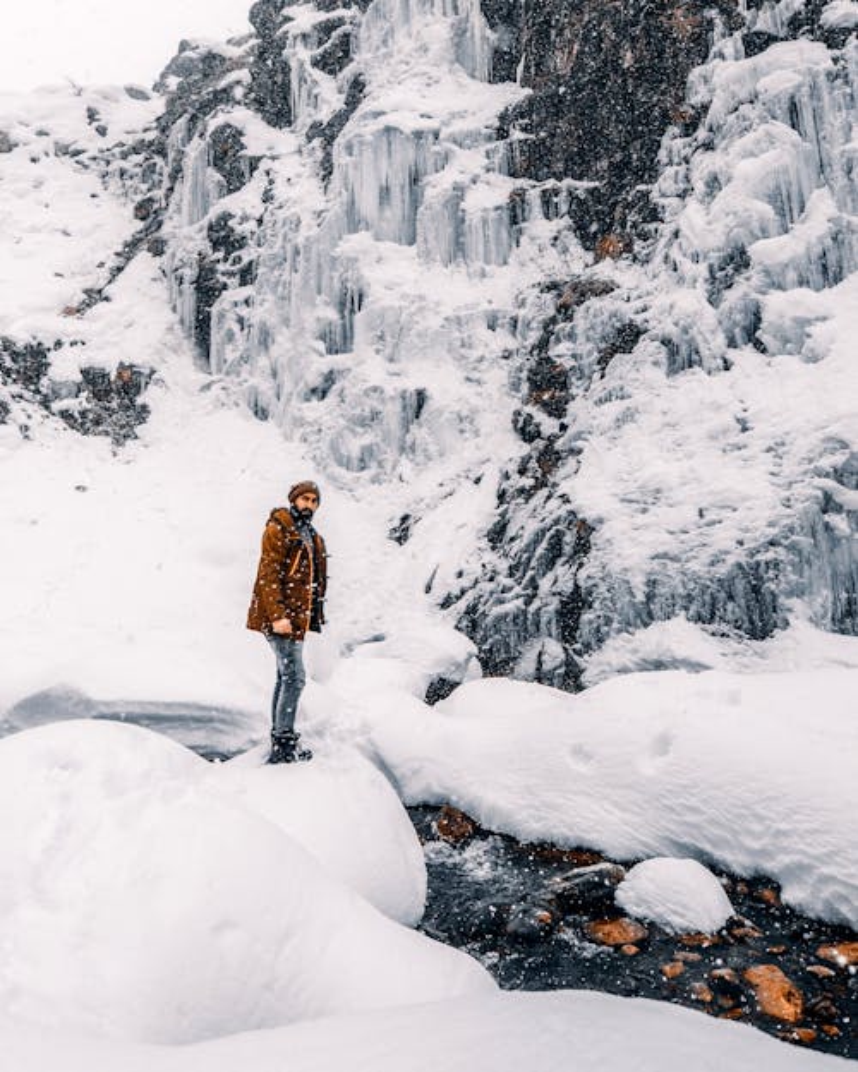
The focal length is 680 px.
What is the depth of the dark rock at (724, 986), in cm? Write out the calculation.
Endpoints: (726, 968), (726, 1010)
Real size ≈ 17.8 cm
Apparent size = 1010 − 968 = 42 px
Depth = focal length × real size ÷ apparent size = 680 × 17.8 ÷ 42 = 288.2 cm
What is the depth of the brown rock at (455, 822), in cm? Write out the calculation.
Endpoints: (437, 817), (474, 835)
Real size ≈ 28.9 cm
Apparent size = √((474 − 437)² + (835 − 817)²) = 41 px
Depth = focal length × real size ÷ apparent size = 680 × 28.9 ÷ 41 = 479.3 cm
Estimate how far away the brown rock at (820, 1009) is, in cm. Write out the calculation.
Endpoints: (805, 1011), (839, 1011)
Real size ≈ 13.3 cm
Apparent size = 839 − 805 = 34 px
Depth = focal length × real size ÷ apparent size = 680 × 13.3 ÷ 34 = 266.0 cm
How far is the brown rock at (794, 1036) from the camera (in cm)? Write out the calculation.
Endpoints: (781, 1031), (816, 1040)
Real size ≈ 13.5 cm
Apparent size = √((816 − 781)² + (1040 − 1031)²) = 36 px
Depth = focal length × real size ÷ apparent size = 680 × 13.5 ÷ 36 = 255.0 cm
